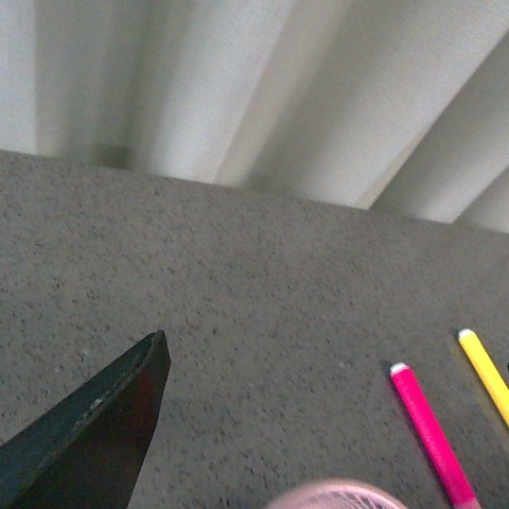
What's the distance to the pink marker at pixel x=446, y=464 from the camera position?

Looks like 284 millimeters.

